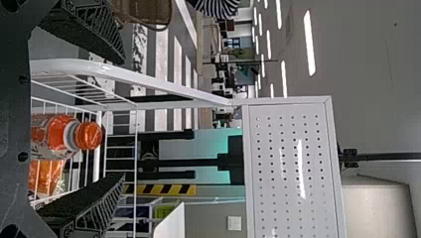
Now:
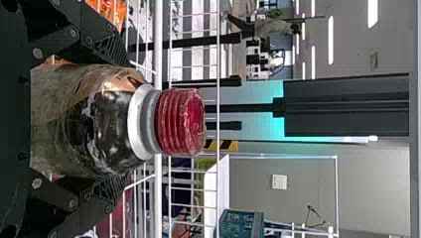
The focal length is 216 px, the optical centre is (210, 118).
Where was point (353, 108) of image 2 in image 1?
hidden
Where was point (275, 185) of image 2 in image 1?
[231, 227]
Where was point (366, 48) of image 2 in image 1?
[310, 91]
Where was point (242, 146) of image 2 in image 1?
[200, 190]
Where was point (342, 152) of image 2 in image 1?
hidden
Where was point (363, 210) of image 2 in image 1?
out of view
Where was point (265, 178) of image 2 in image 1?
[222, 221]
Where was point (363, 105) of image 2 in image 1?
hidden
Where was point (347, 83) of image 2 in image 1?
hidden
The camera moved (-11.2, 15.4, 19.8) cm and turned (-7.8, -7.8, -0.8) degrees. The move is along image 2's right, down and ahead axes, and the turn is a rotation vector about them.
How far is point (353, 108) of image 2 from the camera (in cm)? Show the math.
Match in image 1: hidden, so can't triangulate
Depth ≈ 111.7 cm
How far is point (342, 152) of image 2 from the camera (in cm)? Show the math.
Match in image 1: hidden, so can't triangulate
Depth ≈ 175.4 cm
